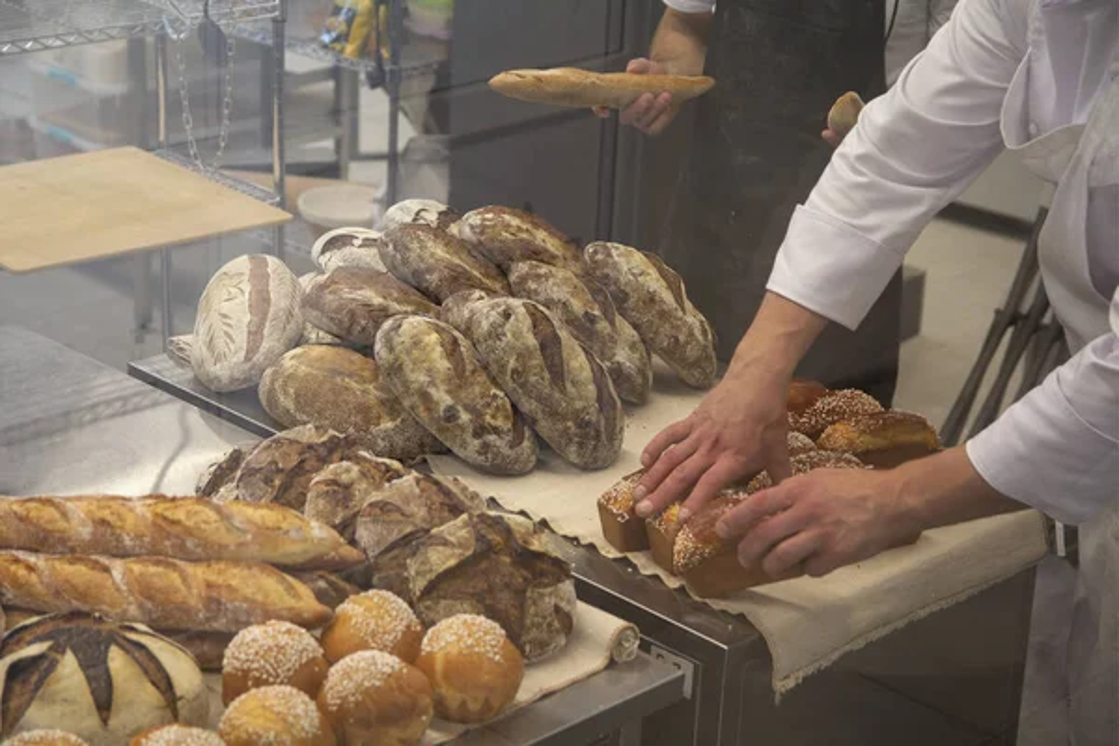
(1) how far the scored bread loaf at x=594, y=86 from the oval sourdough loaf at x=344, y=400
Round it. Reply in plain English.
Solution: Measured point to point, the scored bread loaf at x=594, y=86 and the oval sourdough loaf at x=344, y=400 are 0.7 metres apart.
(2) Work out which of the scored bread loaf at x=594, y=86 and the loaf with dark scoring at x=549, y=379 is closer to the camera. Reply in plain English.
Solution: Out of the scored bread loaf at x=594, y=86 and the loaf with dark scoring at x=549, y=379, closest to the camera is the loaf with dark scoring.
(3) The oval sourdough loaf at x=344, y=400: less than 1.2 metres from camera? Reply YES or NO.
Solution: NO.
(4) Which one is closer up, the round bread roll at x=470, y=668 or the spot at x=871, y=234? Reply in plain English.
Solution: Out of the round bread roll at x=470, y=668 and the spot at x=871, y=234, closest to the camera is the round bread roll at x=470, y=668.
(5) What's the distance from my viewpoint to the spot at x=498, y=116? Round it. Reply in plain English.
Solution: The depth of the spot at x=498, y=116 is 3.7 metres.
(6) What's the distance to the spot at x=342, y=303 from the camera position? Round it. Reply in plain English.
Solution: The depth at the spot at x=342, y=303 is 3.1 metres.
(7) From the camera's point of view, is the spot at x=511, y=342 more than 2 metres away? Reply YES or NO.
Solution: YES.
